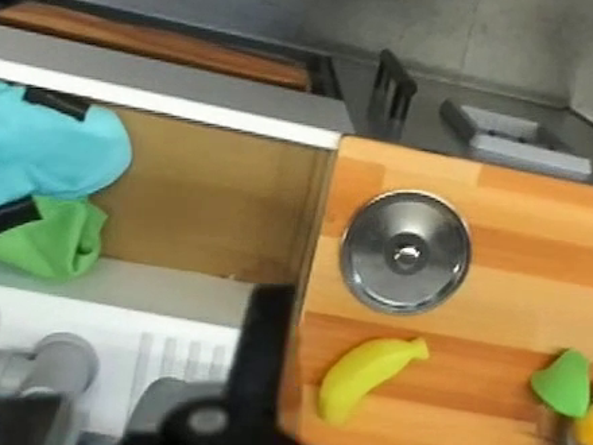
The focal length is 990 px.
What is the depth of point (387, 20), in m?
1.305
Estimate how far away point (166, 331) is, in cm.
75.0
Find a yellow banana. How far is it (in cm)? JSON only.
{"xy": [376, 360], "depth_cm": 75.6}
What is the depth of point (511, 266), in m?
0.764
